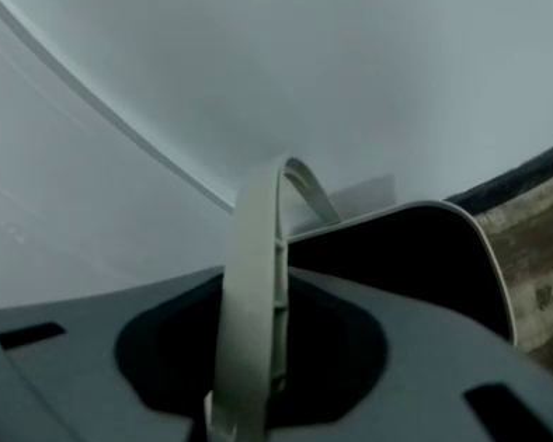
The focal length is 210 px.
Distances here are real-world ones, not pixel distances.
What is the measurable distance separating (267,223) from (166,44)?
0.145 m

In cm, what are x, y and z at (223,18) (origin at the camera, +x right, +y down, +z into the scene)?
(-3.4, -12.7, 9.4)

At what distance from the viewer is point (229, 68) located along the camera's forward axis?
0.410 feet

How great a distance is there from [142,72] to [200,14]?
0.069m

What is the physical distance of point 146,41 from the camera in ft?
0.333

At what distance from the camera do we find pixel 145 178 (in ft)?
0.637

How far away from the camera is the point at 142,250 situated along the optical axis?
0.184 m

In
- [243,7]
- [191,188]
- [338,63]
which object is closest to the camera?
[243,7]

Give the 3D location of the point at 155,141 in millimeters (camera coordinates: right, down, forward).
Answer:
(-124, -76, 185)

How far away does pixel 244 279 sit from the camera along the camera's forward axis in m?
0.093

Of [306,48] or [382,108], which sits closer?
[306,48]

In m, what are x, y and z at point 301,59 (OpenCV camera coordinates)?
(0.019, -0.112, 0.120)

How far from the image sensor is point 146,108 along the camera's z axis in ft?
0.502

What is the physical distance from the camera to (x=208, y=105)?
153 mm

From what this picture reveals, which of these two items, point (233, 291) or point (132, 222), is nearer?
point (233, 291)

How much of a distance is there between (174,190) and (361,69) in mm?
219

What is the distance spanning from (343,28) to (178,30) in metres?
0.115

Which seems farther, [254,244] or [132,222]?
[132,222]

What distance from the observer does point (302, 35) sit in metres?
0.105

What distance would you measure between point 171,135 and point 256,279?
16.6 cm

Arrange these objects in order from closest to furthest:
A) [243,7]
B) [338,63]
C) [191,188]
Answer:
1. [243,7]
2. [338,63]
3. [191,188]

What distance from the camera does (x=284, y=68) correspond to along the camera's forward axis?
126mm

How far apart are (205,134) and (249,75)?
0.239ft
